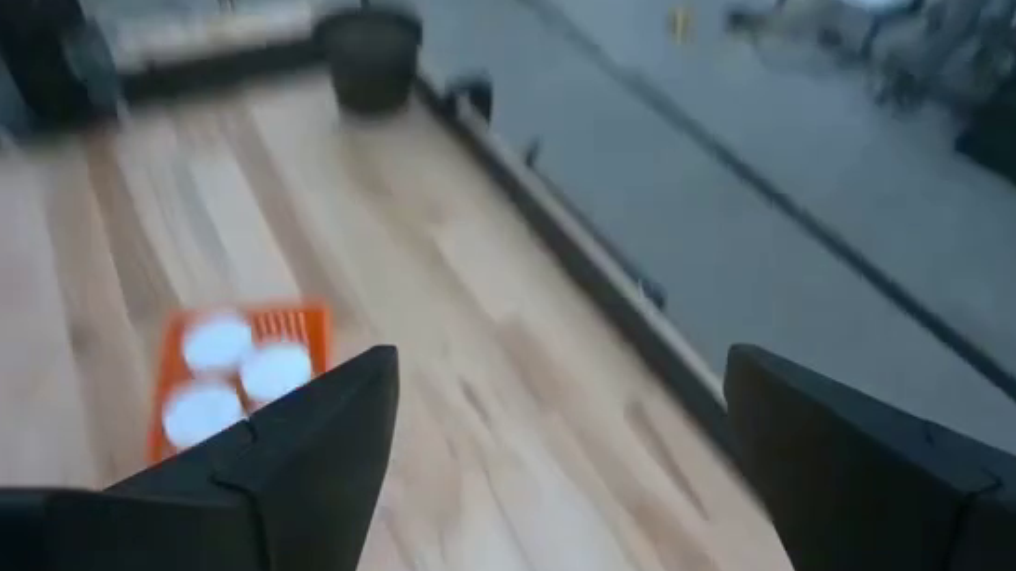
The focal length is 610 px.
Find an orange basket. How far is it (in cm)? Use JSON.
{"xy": [283, 322], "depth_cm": 47.0}
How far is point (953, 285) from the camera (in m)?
1.878
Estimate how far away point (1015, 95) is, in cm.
225.0
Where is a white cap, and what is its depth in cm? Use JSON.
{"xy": [278, 369], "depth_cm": 40.2}
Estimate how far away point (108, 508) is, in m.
0.041
